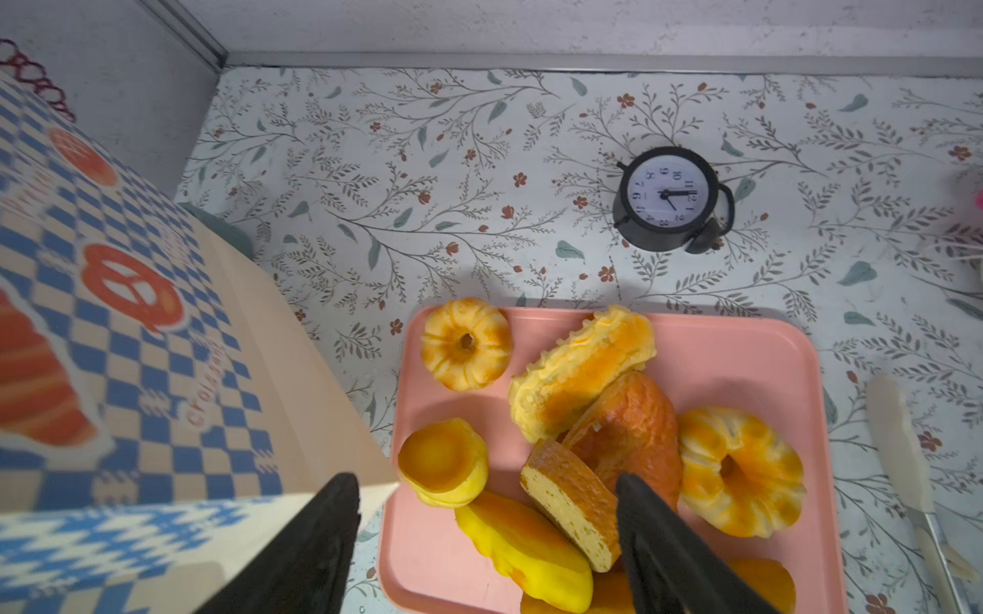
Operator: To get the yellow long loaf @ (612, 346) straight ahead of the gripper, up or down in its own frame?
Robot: down
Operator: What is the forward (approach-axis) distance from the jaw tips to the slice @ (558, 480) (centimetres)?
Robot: 9.2
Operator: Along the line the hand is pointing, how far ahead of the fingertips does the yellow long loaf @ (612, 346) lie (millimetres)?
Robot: 182
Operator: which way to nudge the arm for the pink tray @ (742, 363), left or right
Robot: right
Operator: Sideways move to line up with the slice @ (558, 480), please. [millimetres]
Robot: right by 49
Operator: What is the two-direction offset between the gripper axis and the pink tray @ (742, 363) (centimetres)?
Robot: right by 23.3, down by 10.1
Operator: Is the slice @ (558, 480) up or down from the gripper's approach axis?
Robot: down
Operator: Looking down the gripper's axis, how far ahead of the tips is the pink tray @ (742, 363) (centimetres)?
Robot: 18.9
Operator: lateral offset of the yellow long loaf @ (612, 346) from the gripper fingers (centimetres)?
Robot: right by 10.9
